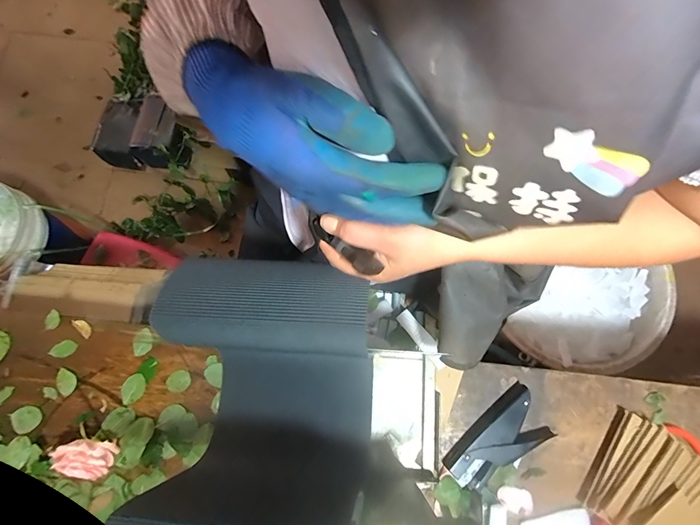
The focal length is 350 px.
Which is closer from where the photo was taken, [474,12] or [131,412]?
[474,12]

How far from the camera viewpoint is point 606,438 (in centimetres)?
49.5

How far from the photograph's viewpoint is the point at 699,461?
0.47 meters

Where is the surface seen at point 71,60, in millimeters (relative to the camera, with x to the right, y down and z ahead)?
(-1204, -869, 1525)

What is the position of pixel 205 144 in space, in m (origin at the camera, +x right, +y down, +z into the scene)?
(-0.478, -0.390, 1.169)

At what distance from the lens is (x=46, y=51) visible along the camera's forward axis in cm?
154.5

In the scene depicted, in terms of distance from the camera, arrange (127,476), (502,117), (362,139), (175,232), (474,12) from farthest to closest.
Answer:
(175,232) → (127,476) → (362,139) → (502,117) → (474,12)

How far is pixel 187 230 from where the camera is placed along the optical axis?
1.38 m

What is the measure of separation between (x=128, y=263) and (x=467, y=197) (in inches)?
43.58

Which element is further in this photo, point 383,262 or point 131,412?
point 131,412

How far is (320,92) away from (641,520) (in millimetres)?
591

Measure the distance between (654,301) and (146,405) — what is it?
1291mm

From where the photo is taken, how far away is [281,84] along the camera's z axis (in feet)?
0.74

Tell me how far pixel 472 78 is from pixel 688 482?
58.5 centimetres

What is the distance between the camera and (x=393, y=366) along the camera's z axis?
48.7 centimetres

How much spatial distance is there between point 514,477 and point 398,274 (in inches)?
14.15

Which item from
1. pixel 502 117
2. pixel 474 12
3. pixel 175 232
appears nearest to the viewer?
pixel 474 12

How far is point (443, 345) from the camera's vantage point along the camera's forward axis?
0.41 metres

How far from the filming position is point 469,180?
231 mm

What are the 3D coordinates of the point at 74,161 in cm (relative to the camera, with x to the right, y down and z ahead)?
(-111.3, -40.6, 142.9)

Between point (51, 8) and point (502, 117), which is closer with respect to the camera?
point (502, 117)

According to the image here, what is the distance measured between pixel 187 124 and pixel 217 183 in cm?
33.3

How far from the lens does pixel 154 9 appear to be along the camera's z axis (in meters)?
0.27
